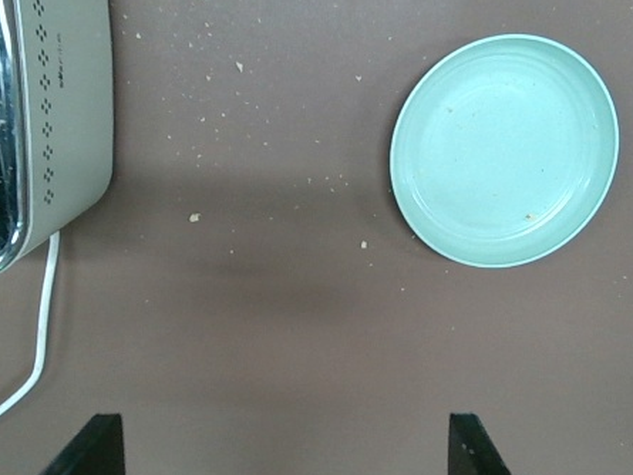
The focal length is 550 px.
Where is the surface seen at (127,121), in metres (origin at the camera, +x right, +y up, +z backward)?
(-0.156, 0.096, -0.452)

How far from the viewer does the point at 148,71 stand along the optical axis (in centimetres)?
44.1

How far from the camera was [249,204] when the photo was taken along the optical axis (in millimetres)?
480

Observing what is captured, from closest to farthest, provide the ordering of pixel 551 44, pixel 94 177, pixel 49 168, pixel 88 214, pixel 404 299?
pixel 49 168, pixel 94 177, pixel 551 44, pixel 88 214, pixel 404 299

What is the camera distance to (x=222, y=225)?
48.4 centimetres

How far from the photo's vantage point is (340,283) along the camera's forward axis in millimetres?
509

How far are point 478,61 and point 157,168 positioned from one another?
28.3cm

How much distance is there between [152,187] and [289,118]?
130 millimetres

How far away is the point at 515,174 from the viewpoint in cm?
48.5

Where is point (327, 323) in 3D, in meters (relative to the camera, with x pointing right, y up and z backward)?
(0.011, -0.080, -0.520)

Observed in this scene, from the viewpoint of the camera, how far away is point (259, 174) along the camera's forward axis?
0.473 meters

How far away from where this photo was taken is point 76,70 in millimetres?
348

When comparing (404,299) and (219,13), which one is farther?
(404,299)

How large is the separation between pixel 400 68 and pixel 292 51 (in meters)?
0.091

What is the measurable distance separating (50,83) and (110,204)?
175 millimetres

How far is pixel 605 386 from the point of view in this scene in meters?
0.564

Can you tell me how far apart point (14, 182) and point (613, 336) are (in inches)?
21.16

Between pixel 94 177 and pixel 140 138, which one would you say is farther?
pixel 140 138

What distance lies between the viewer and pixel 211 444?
0.552 m

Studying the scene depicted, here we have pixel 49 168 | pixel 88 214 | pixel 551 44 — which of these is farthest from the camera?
pixel 88 214

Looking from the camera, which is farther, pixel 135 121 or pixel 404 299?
pixel 404 299

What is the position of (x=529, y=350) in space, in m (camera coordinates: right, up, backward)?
(0.211, -0.112, -0.545)

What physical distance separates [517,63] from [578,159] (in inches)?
4.15
